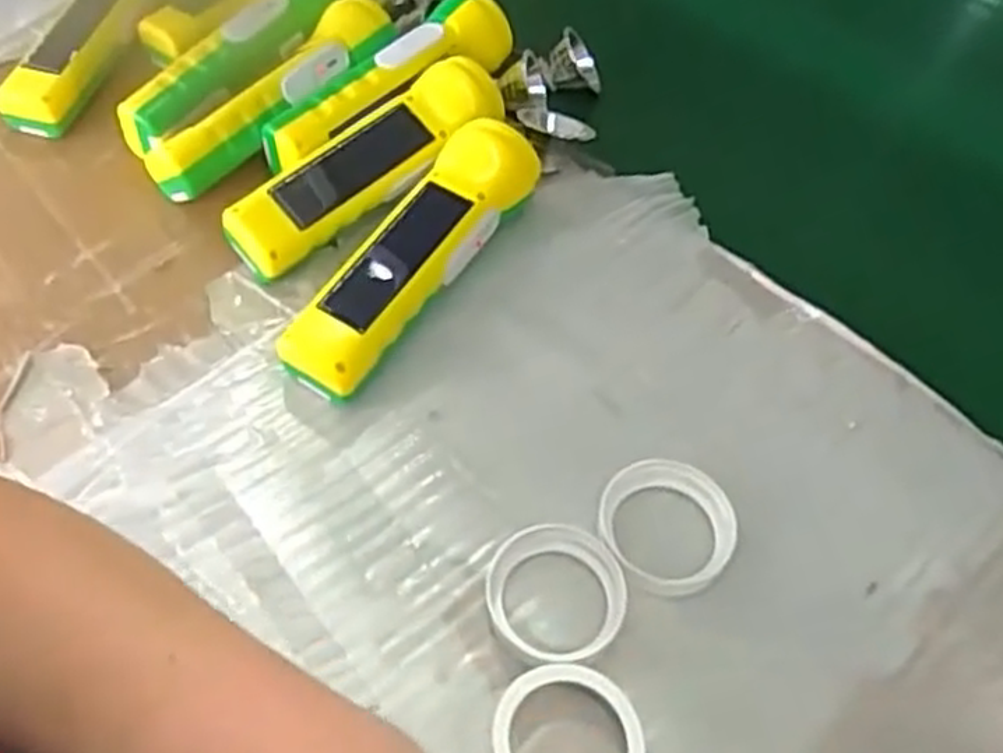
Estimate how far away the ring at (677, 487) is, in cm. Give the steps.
Endpoints: (596, 526), (739, 526)
Actual span ≈ 5.8 cm
Span in the image = 739 − 596 = 143 px
Focal length ≈ 970 px
Distance from the camera = focal length × actual span / span in the image = 970 × 5.8 / 143 = 39.3 cm
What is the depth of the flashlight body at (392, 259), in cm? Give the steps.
Endpoints: (521, 132), (301, 380)
Actual span ≈ 16.2 cm
Span in the image = √((521 − 301)² + (380 − 132)²) = 332 px
Distance from the camera = focal length × actual span / span in the image = 970 × 16.2 / 332 = 47.3 cm
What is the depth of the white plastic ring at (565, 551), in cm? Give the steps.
Endpoints: (483, 594), (628, 594)
Actual span ≈ 5.6 cm
Span in the image = 628 − 483 = 145 px
Distance from the camera = focal length × actual span / span in the image = 970 × 5.6 / 145 = 37.5 cm
